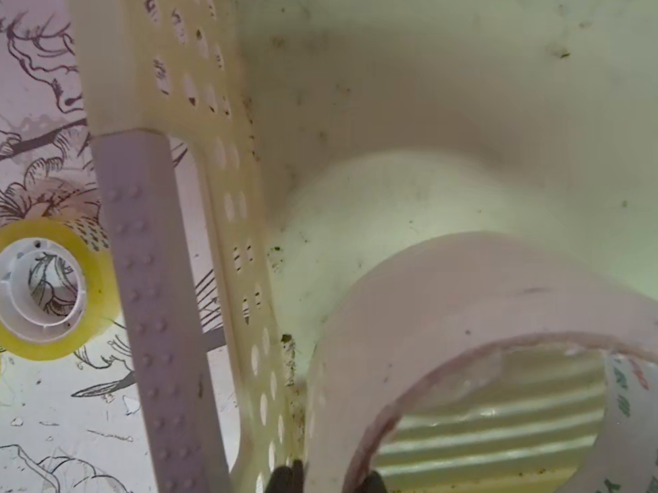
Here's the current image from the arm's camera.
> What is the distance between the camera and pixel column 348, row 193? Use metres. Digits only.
0.165
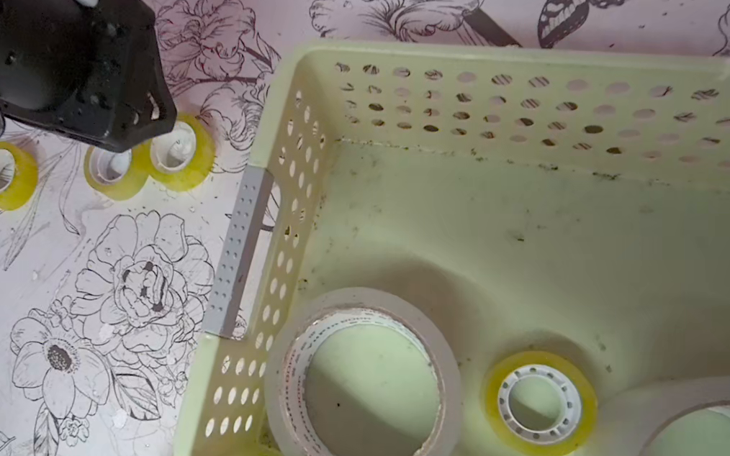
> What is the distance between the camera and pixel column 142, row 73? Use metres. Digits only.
0.216
